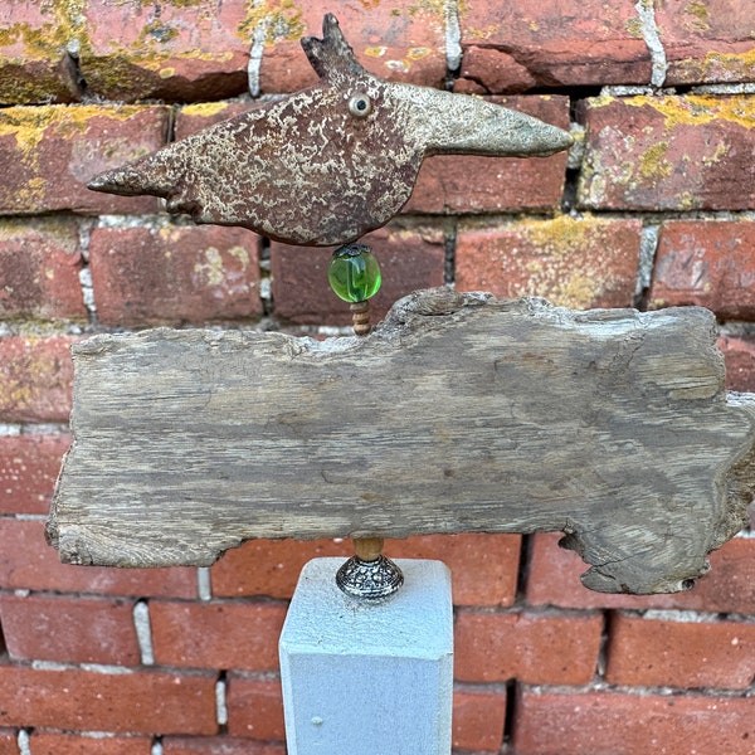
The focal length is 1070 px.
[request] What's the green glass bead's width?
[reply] 22 mm
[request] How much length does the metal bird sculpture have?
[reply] 187 mm
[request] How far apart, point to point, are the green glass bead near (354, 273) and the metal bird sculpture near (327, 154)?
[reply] 50 mm
